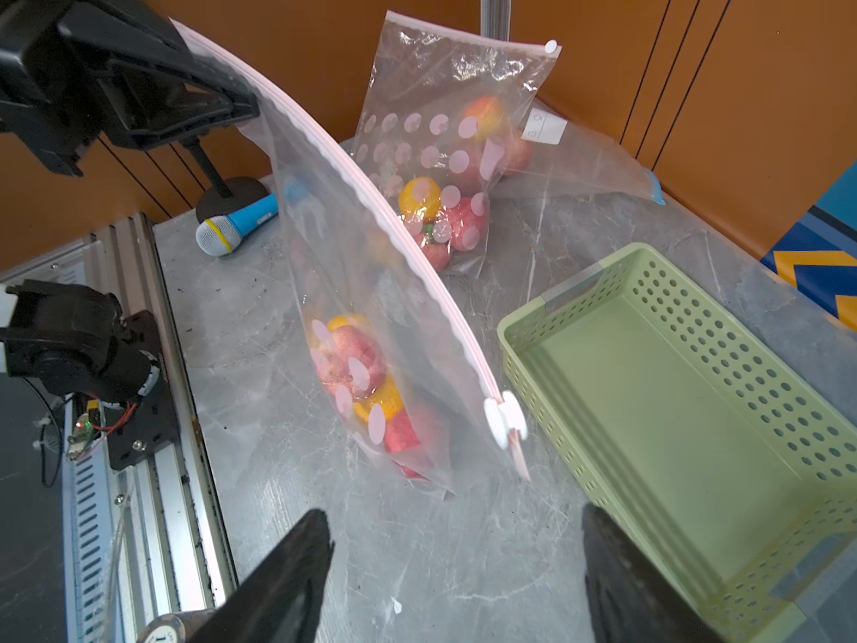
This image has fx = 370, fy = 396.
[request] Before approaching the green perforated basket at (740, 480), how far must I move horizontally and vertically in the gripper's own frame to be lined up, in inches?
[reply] Shift 11.1 inches to the right and 8.2 inches down.
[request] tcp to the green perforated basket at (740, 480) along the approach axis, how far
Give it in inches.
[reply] The green perforated basket at (740, 480): 7.9 inches.
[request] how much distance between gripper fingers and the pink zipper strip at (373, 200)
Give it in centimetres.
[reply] Roughly 11.4 centimetres.
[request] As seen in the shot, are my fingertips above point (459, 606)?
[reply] Yes.
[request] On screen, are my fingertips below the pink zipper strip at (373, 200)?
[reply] Yes.
